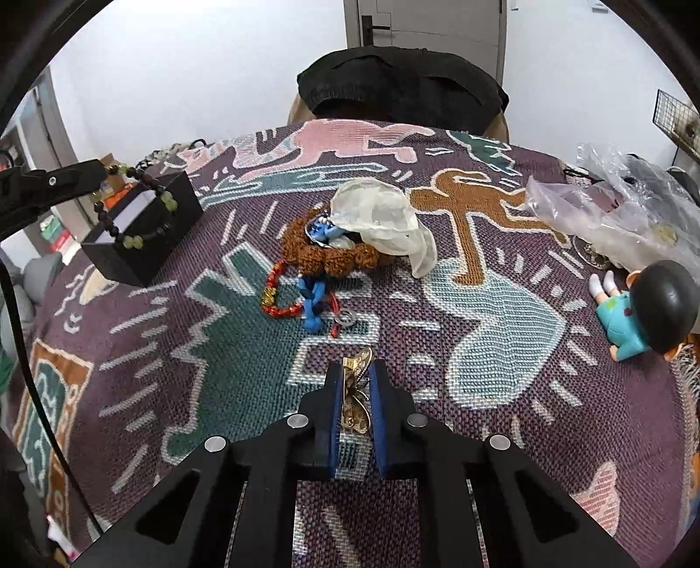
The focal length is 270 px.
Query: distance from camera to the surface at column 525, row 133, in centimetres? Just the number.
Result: 95.1
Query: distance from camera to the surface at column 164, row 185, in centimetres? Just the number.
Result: 23.9
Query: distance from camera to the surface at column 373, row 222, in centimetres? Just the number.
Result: 16.8
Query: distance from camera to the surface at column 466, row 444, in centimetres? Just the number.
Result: 6.3
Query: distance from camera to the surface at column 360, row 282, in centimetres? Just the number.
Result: 19.0
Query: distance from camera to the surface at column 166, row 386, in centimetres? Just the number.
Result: 14.6
